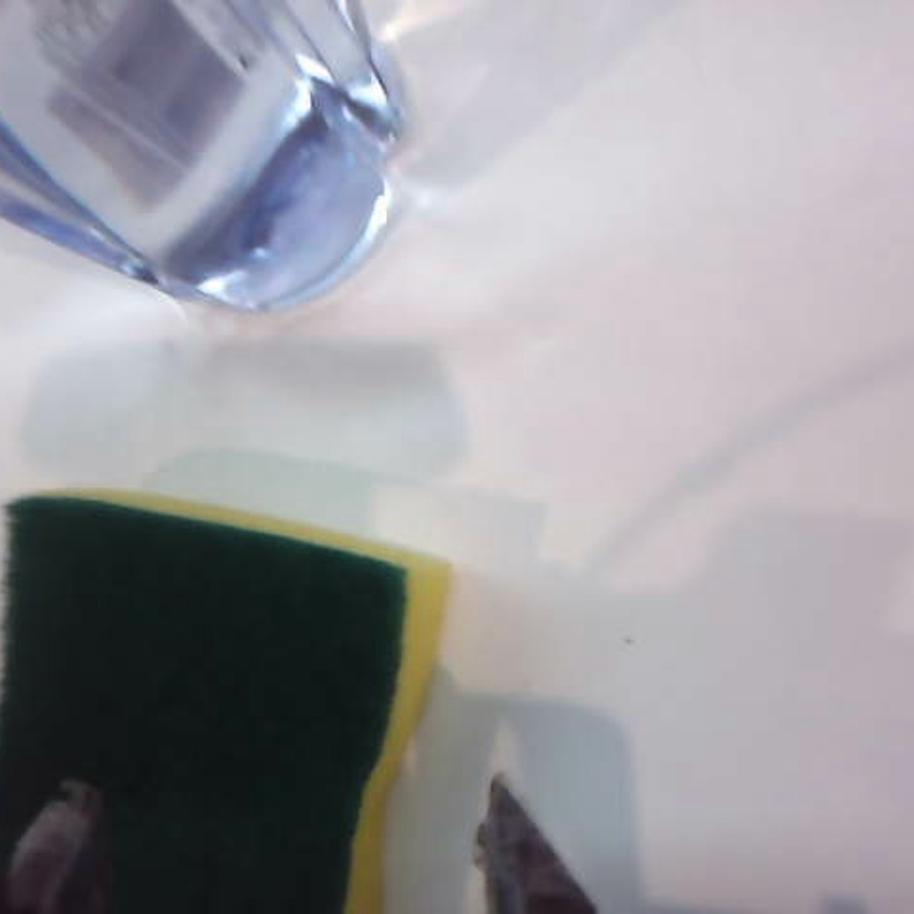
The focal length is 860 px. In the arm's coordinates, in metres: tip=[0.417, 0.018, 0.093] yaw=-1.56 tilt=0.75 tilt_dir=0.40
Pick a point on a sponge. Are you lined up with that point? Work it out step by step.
Sponge: pixel (202, 703)
Where the gripper would land if lowered straight down: (399, 739)
Gap right in the picture ≈ -0.031 m
Gap up in the picture ≈ 0.003 m
Picture right, in the arm's axes = (cos(yaw), sin(yaw)) = (cos(-1.56), sin(-1.56)) = (0.011, -1.000)
Picture up, in the arm's axes = (-sin(yaw), cos(yaw)) = (1.000, 0.011)
Move = gap right · picture right + gap up · picture up = -0.031 · (0.011, -1.000) + 0.003 · (1.000, 0.011) = (0.003, 0.031) m
New position = tip + move = (0.417, 0.018) + (0.003, 0.031) = (0.420, 0.049) m
Distance to move = √(0.003² + 0.031²) = 0.031 m
Lined up (within 0.02 m)? 0.031 ≥ 0.02, so no
